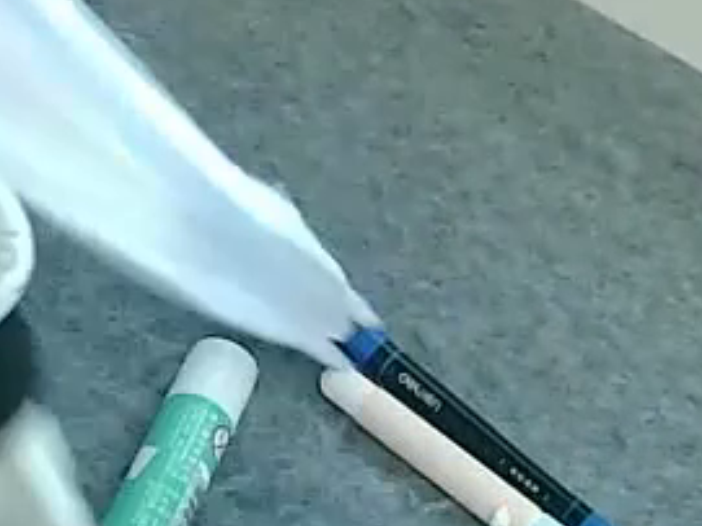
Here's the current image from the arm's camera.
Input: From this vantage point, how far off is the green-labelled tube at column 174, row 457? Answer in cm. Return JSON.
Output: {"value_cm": 27.9}
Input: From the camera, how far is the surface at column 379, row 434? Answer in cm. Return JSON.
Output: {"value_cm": 31.8}
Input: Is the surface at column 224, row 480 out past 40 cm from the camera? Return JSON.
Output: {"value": false}
